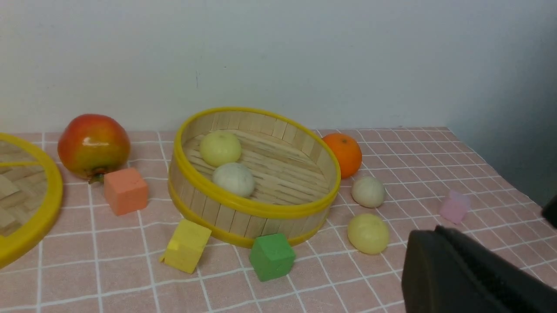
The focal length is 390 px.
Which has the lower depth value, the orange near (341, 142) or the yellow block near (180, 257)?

the yellow block

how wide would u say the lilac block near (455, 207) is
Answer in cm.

about 3.7 cm

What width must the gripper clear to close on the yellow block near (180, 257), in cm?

about 3.4 cm

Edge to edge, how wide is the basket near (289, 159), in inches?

about 8.0 in

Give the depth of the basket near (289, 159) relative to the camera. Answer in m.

about 0.588 m

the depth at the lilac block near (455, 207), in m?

about 0.609 m

